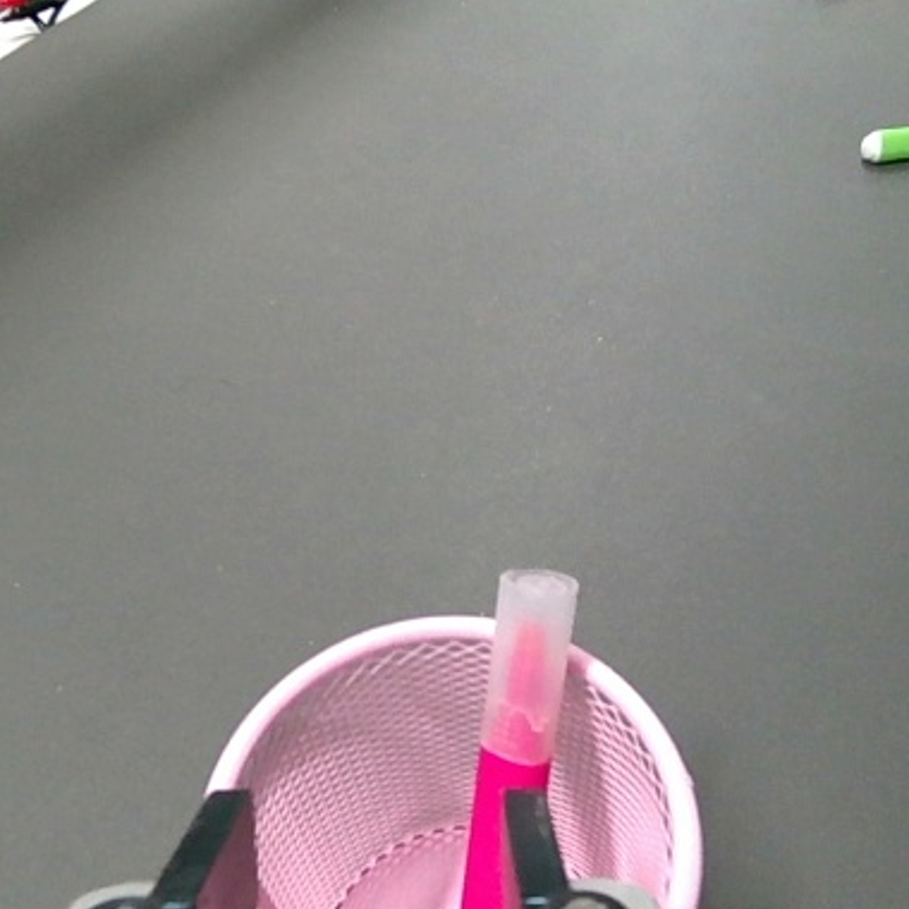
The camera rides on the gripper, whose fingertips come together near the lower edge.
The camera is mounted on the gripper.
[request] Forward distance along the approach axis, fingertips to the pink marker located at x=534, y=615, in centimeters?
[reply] 2.8
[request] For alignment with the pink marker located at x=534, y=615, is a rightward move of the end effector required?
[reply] yes
